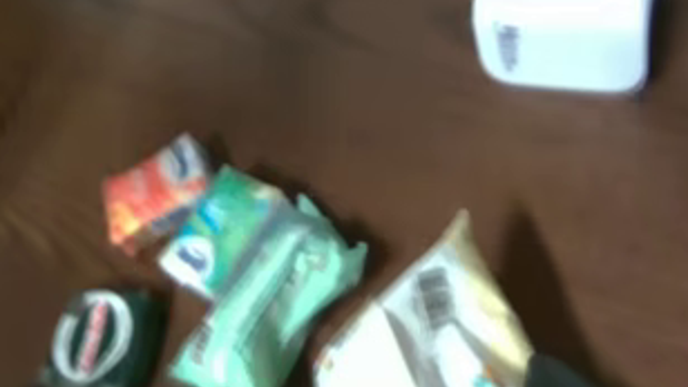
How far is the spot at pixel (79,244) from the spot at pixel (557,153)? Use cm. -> Approx. 32 centimetres
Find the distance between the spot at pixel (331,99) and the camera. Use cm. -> Approx. 49 centimetres
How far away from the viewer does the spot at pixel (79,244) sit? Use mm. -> Approx. 501 millimetres
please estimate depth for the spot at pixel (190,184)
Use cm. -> Approx. 45 centimetres
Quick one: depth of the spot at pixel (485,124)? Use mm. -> Approx. 433 millimetres
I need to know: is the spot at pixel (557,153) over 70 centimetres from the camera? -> Nope
